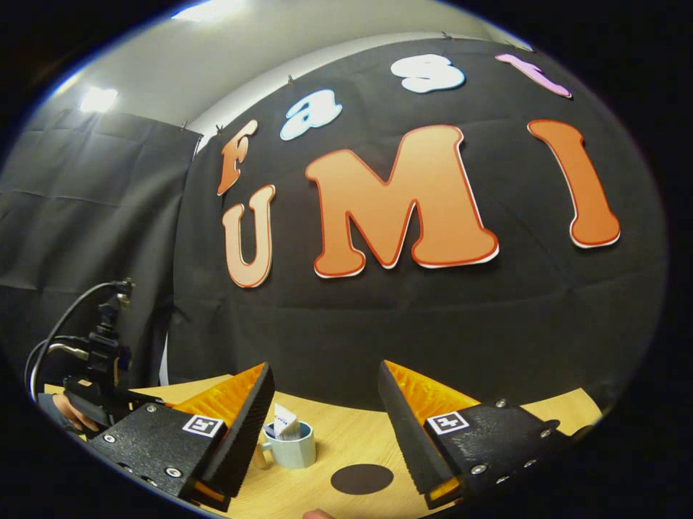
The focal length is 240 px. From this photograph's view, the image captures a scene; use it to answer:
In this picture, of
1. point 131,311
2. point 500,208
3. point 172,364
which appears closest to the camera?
point 500,208

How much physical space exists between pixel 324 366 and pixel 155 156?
1214 mm

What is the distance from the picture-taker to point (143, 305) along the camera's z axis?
59.3 centimetres

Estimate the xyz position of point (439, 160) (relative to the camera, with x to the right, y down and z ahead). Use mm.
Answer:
(168, -197, 348)

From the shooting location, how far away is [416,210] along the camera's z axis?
36.6 cm

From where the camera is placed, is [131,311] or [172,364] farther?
[172,364]

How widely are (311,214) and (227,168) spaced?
0.57 metres

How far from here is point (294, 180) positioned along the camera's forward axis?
52.5 centimetres

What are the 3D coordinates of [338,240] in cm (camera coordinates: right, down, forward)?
(-1.5, -4.2, 44.2)

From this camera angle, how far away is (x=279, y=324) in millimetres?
534

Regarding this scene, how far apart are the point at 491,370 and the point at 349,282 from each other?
32.6cm

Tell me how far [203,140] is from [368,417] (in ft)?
5.18

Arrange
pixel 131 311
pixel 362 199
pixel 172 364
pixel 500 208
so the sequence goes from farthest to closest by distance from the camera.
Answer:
pixel 172 364 > pixel 131 311 > pixel 362 199 > pixel 500 208

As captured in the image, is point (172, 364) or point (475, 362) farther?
point (172, 364)

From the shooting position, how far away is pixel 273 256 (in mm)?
545

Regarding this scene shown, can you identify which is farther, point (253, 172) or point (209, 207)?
point (209, 207)

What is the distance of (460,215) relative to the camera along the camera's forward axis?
32.7 centimetres

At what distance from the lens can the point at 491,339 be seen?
29.7cm

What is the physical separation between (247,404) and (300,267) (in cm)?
42.1

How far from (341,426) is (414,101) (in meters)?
0.82

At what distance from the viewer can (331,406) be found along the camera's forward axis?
1.495 ft

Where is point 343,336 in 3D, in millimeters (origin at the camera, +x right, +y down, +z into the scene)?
(-3, 172, 436)

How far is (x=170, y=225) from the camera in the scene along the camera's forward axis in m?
0.76
